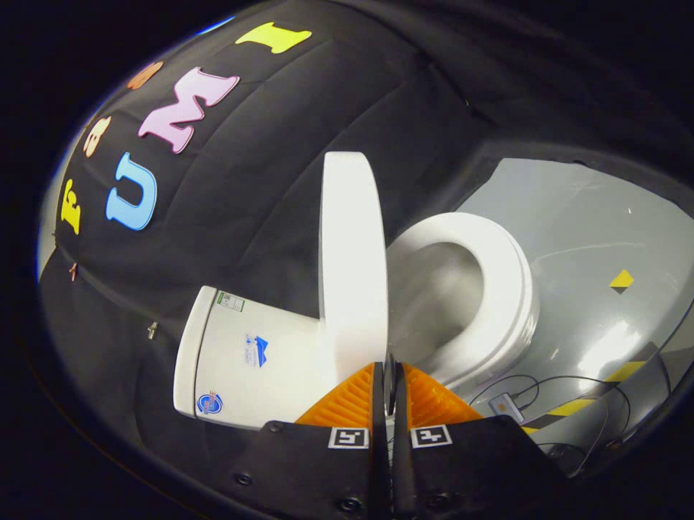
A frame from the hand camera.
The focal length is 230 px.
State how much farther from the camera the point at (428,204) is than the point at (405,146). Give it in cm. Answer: 23.8 centimeters
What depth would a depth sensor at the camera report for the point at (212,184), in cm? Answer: 68.1 centimeters
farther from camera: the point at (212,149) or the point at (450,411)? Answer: The point at (212,149)
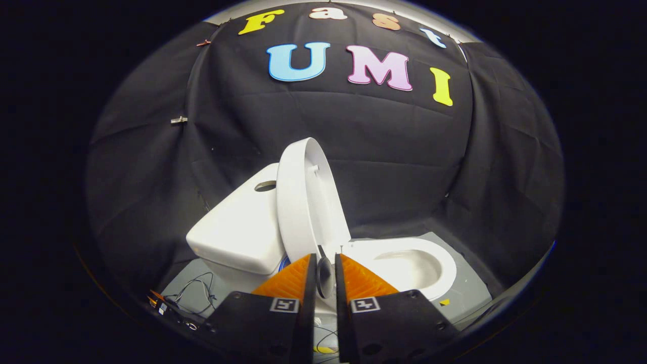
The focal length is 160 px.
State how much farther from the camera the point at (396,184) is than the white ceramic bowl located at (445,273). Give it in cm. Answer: 58.3 centimeters
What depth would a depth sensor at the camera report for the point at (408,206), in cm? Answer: 105.0 centimeters
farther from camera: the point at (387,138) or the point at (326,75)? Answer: The point at (387,138)
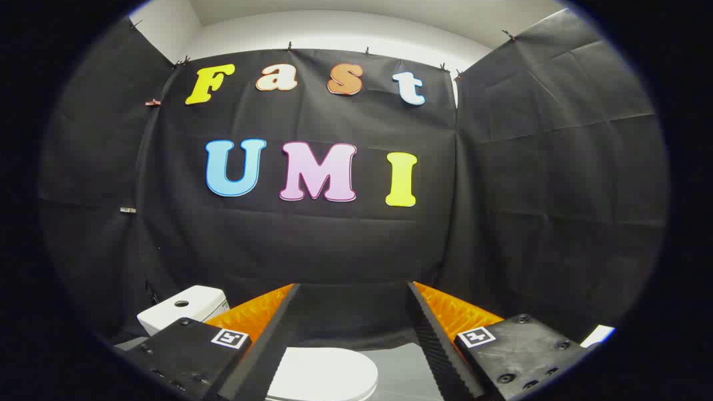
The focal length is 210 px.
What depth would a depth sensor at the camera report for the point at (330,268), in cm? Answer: 98.8 centimeters
